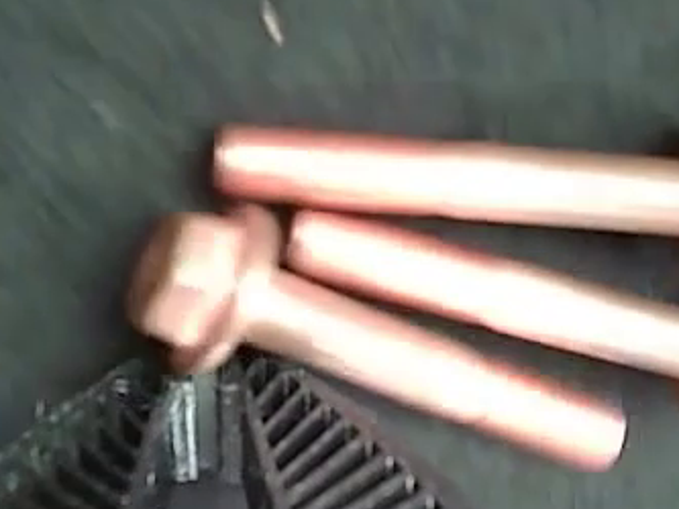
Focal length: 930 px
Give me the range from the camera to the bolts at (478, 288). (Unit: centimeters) About 14.0 cm.
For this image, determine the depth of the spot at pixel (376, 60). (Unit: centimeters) About 14.0 cm.
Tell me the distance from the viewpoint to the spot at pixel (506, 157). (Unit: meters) About 0.137 m.
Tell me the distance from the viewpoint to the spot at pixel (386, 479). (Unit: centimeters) About 10.3 cm.
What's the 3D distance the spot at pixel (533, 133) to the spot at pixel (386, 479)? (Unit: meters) About 0.069 m.
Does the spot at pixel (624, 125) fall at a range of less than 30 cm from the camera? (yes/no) Yes.
